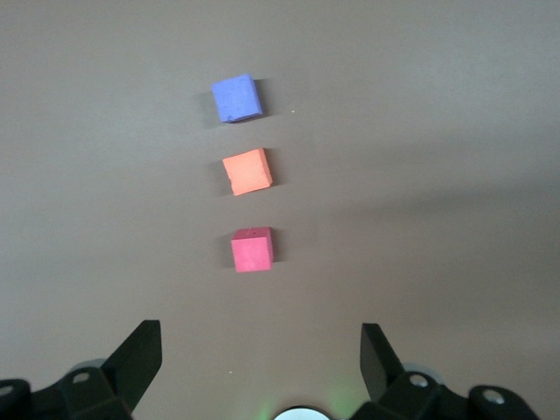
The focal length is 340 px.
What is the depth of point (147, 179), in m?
0.62
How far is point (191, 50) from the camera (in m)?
0.56
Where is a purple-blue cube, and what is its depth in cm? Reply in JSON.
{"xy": [236, 95], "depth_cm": 51.8}
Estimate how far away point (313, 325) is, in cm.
67.0
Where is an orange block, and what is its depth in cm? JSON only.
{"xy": [248, 170], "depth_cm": 55.2}
